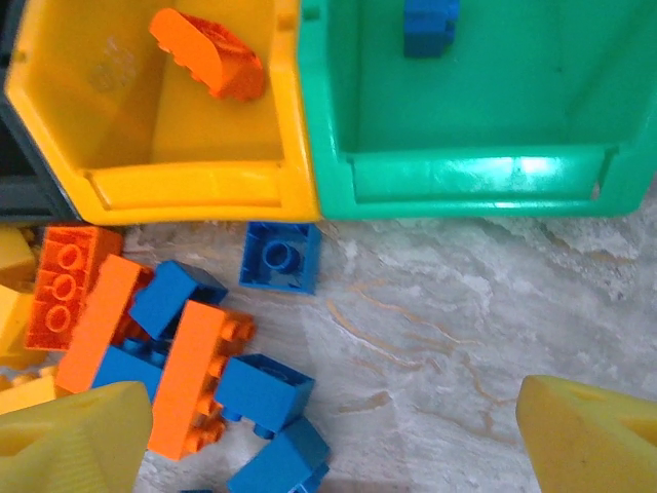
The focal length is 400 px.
**Question:** For the log: distance between the small square blue brick at x=279, y=256 and the green bin at x=473, y=175?
**Answer:** 9.3 cm

**Question:** How much distance separates the camera from the long orange brick at x=195, y=375?
**Answer:** 16.8 cm

**Question:** Given the green bin at x=473, y=175 and the single blue block at x=432, y=25, return the one farther from the camera.
**Answer:** the single blue block

**Question:** please estimate depth for the yellow bin at x=195, y=190
**Answer:** 17.9 cm

